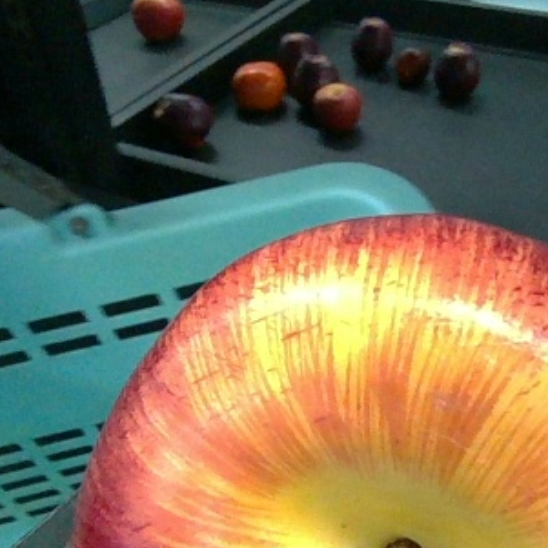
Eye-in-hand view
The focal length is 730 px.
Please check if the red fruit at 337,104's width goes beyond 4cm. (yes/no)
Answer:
Yes
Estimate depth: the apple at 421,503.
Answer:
6.7cm
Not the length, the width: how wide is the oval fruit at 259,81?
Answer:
8.8cm
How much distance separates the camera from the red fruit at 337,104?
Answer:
108.8cm
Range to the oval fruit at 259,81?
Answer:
115.1cm
